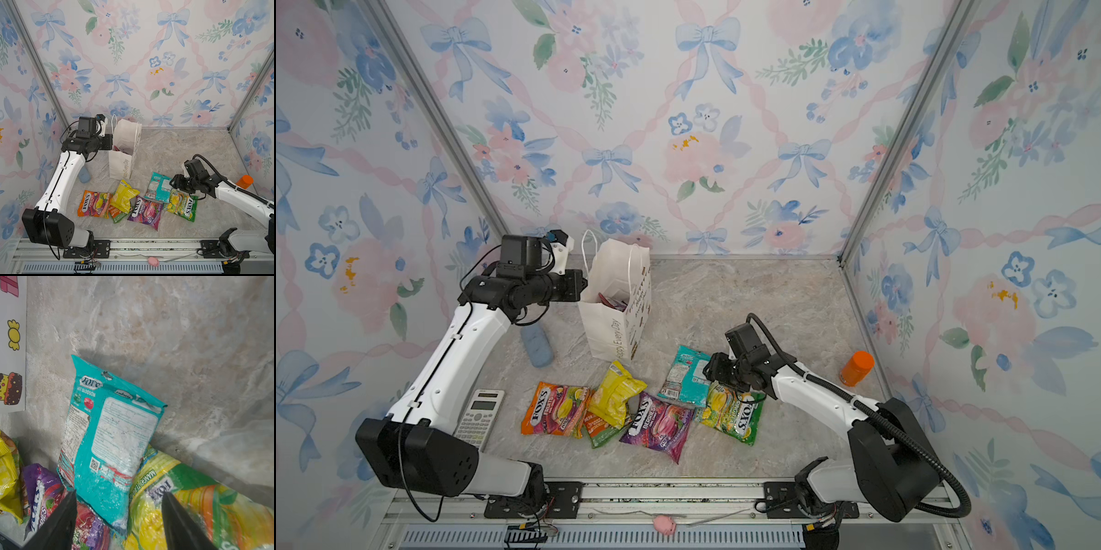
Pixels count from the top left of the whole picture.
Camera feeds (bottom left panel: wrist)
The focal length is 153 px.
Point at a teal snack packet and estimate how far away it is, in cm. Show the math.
Position in the image: (111, 430)
Endpoints: (80, 498), (120, 378)
Span in the image = √((120 − 80)² + (498 − 378)²) = 126 px
Real span ≈ 13.5 cm
Depth = focal length × real span / span in the image = 153 × 13.5 / 126 = 16.4 cm
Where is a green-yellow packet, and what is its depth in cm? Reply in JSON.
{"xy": [196, 501], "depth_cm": 12.0}
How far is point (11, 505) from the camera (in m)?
0.245
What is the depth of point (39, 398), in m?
0.258
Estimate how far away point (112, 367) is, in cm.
18.5
